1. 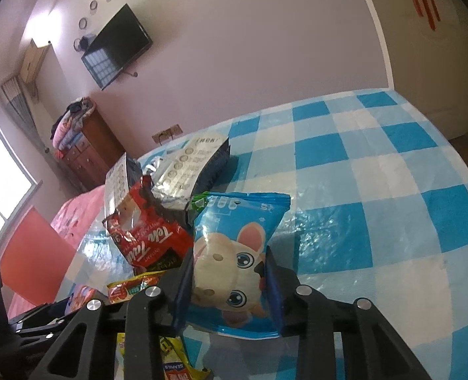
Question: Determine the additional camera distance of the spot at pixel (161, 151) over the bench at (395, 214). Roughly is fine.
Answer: 327 mm

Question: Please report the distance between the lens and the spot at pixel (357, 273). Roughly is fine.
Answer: 105 mm

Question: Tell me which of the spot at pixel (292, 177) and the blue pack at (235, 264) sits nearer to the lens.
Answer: the blue pack at (235, 264)

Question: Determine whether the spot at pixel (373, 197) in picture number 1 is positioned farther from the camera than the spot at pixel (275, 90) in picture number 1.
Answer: no

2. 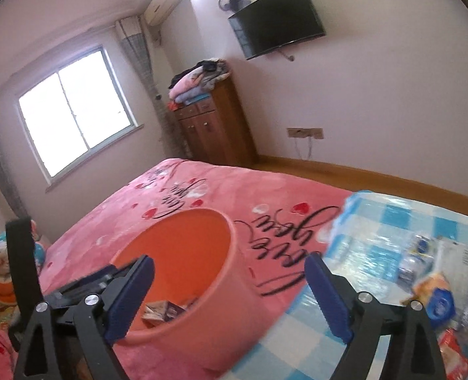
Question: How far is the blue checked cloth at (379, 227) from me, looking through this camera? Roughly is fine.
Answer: 291 mm

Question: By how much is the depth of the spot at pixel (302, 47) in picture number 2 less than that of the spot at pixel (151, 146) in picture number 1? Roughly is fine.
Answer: 770 mm

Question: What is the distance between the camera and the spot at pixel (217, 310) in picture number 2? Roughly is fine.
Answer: 169 mm

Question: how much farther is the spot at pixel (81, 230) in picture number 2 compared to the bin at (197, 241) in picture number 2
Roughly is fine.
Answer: 795 mm

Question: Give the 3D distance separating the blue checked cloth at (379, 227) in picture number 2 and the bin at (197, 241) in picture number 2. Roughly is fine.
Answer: 321 mm

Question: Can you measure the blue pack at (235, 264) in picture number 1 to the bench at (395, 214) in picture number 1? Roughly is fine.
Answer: 125 mm

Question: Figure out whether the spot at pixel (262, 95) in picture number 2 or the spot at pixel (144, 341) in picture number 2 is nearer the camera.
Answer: the spot at pixel (144, 341) in picture number 2

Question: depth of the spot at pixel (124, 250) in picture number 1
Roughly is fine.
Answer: 158 mm

